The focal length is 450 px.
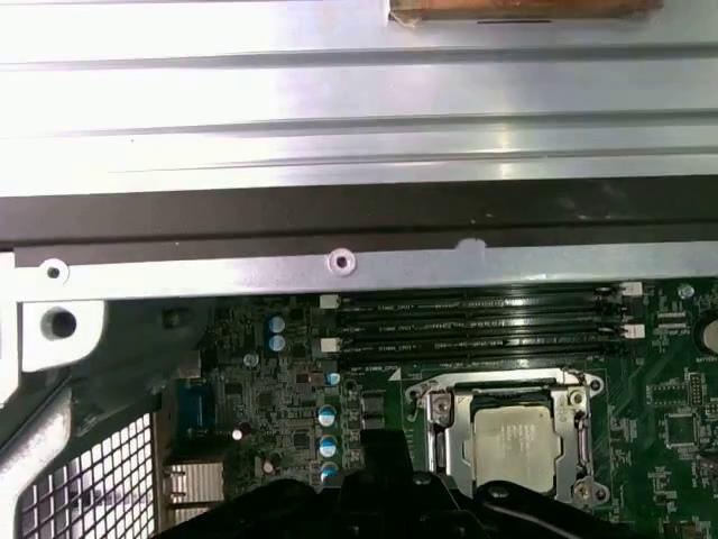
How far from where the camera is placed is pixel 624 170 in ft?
0.867

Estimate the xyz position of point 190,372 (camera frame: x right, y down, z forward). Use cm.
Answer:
(-7.4, 4.4, 19.8)

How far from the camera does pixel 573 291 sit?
22.7cm

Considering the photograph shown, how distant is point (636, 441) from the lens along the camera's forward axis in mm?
229

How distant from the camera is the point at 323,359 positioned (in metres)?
0.219

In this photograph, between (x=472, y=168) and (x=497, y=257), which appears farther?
(x=472, y=168)

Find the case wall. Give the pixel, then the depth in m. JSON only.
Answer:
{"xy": [337, 135], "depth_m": 0.256}

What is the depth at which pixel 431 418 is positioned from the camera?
0.726 ft

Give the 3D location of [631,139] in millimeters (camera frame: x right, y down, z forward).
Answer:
(164, -81, 264)

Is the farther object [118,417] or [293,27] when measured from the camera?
[293,27]

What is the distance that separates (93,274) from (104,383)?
39 millimetres

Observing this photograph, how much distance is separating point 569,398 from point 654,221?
16.8 cm

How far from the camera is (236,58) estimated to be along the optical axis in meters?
0.251

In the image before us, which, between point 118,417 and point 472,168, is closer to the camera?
point 118,417

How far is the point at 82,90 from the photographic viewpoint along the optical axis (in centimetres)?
24.8

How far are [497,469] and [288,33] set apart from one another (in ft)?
0.852

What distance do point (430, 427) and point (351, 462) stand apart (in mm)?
43

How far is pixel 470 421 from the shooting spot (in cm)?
22.0
